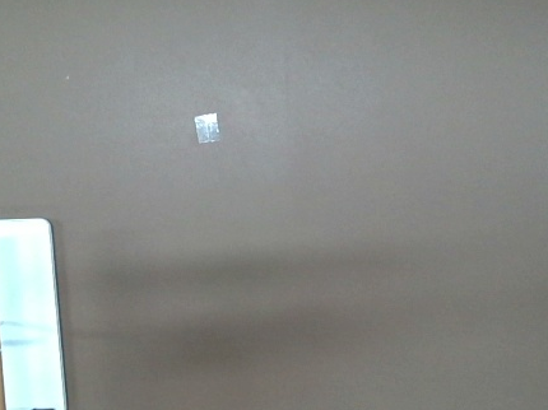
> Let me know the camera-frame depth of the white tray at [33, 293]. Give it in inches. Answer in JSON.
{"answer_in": 21.7}
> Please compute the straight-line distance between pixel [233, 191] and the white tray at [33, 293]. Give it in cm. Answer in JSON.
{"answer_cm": 26.2}
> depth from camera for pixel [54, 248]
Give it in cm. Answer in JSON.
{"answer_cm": 55.5}
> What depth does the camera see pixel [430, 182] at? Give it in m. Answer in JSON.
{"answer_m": 0.581}
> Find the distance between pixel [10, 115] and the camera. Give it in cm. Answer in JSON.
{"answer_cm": 54.2}
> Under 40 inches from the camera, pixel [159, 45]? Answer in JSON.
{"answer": true}
